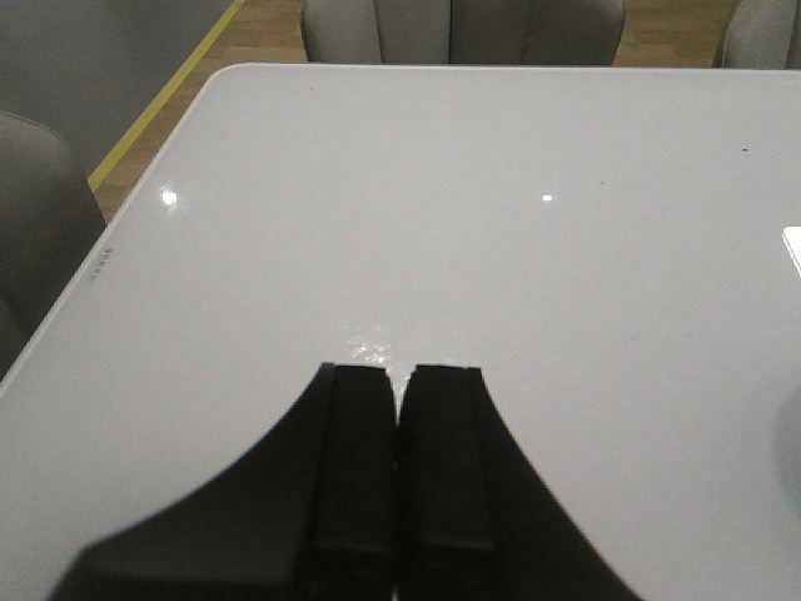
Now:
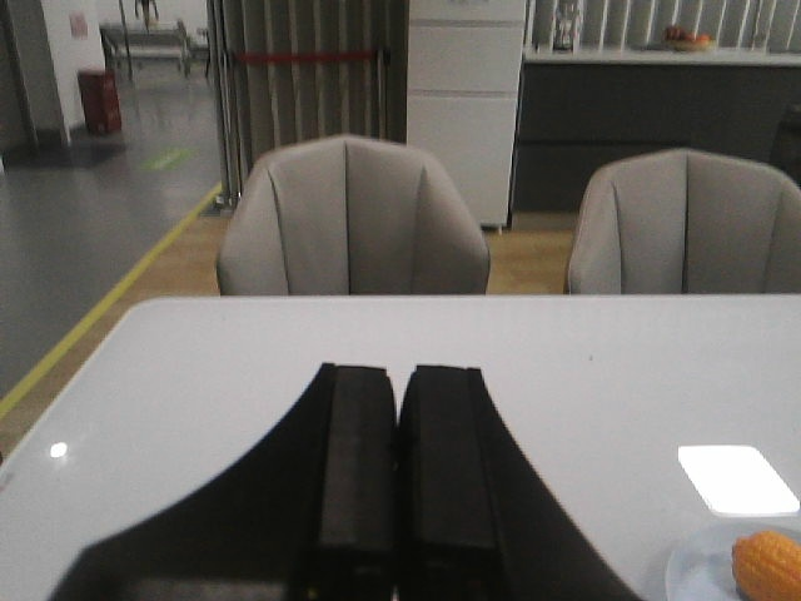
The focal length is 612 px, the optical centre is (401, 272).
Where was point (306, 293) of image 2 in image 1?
[400, 61]
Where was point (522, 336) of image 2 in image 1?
[660, 121]
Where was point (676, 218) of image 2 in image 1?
out of view
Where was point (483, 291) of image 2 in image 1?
[611, 60]
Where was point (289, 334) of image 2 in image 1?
[384, 112]
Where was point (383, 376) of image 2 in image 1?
on the gripper
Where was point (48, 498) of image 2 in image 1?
[147, 282]
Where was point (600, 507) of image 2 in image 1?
[737, 334]
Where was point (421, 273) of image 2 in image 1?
[536, 35]
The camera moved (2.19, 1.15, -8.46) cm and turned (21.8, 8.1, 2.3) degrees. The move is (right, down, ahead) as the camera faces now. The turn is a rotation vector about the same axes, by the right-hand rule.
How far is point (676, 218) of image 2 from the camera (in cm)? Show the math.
Match in image 1: out of view, so can't triangulate
Depth: about 108.9 cm
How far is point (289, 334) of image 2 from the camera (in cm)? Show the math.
Match in image 1: (384, 112)
Lens distortion: small
Without the rotation = (384, 112) rotated by (-21.8, -8.1, -2.3) degrees = (295, 351)
Disparity in y = 351 - 334 = 17 px
Pixels from centre = 351 - 272 = 79 px
Depth = (focal length * move down - pixels from centre * move ahead) / disparity = (612 * 1.15 - 79 * (-8.46)) / 17 = (703.8 - (-668.34)) / 17 = 1372.14 / 17 = 80.7 cm
